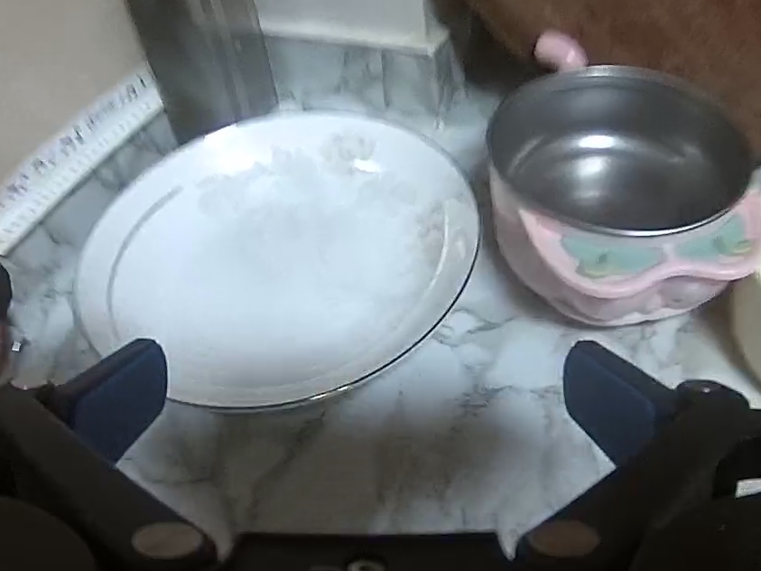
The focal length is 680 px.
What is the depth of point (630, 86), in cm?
32.6
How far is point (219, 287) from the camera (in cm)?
35.3
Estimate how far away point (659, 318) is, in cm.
29.8
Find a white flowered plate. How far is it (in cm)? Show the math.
Pixel: (284, 253)
Opposite edges: (81, 320), (475, 202)
Size in pixels = √((475 − 81)² + (320 − 202)²) = 411 px
Real size ≈ 20.9 cm
Distance from the camera = focal length × real size / size in pixels = 680 × 20.9 / 411 = 34.6 cm
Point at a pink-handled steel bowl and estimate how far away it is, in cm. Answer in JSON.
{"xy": [626, 200], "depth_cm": 32.3}
